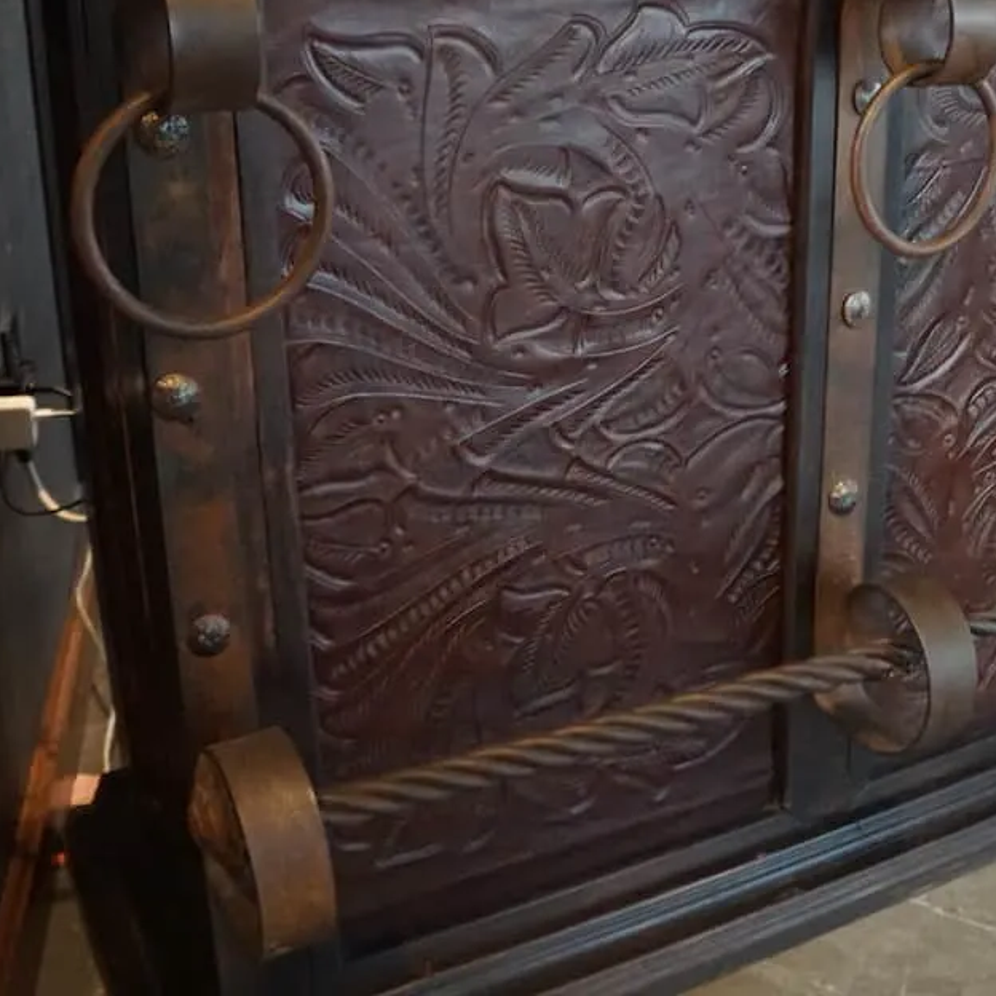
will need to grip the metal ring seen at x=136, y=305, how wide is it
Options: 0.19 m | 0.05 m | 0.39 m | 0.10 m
0.19 m
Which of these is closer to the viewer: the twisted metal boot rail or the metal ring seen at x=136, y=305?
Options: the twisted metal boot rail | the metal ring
the metal ring
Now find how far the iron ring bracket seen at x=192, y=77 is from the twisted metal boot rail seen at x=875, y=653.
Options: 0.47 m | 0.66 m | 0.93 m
0.93 m
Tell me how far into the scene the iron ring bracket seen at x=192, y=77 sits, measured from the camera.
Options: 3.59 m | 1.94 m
1.94 m
